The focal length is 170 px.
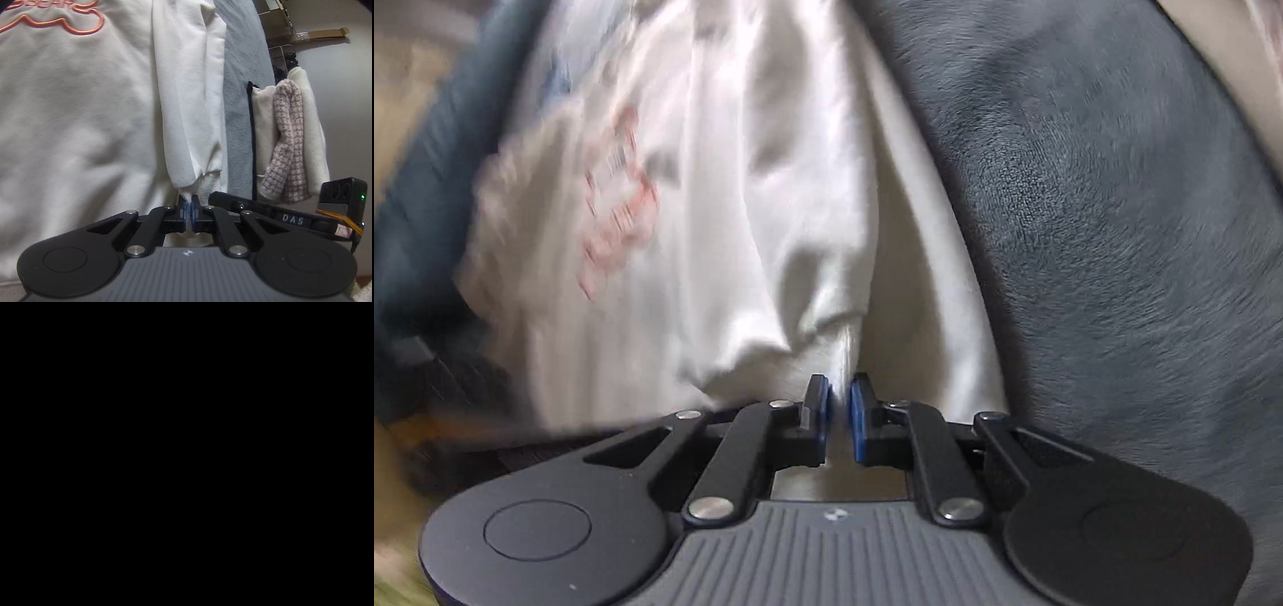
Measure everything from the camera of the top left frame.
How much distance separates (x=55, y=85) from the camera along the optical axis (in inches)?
3.75

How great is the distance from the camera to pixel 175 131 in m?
0.157

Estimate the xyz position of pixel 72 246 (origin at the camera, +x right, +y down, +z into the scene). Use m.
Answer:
(-0.047, 0.036, 0.053)

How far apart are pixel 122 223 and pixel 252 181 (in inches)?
13.46

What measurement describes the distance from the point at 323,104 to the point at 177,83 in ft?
5.458

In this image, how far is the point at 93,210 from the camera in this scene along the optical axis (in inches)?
4.67

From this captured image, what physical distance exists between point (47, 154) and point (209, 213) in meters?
0.120

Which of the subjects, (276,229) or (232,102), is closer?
(276,229)

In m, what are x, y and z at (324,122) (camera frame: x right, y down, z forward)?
(1.257, -0.334, 1.187)

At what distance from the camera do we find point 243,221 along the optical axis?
8.6cm

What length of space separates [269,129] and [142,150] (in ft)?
0.975

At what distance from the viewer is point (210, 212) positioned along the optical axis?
0.102 meters

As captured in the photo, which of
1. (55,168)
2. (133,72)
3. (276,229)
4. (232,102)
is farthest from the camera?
(232,102)

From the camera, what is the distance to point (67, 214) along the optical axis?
4.01 inches

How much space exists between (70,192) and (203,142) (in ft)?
0.445

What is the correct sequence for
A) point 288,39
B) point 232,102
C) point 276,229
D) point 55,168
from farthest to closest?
point 288,39
point 232,102
point 55,168
point 276,229

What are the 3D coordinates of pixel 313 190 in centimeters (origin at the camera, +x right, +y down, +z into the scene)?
(25.9, 6.4, 28.3)

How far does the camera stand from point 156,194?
0.544 feet

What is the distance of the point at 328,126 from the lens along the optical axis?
1.163 metres

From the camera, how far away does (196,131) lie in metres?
0.178

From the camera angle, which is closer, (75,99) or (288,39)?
(75,99)

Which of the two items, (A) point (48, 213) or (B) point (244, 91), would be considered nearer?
(A) point (48, 213)

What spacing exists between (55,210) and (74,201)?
17 mm
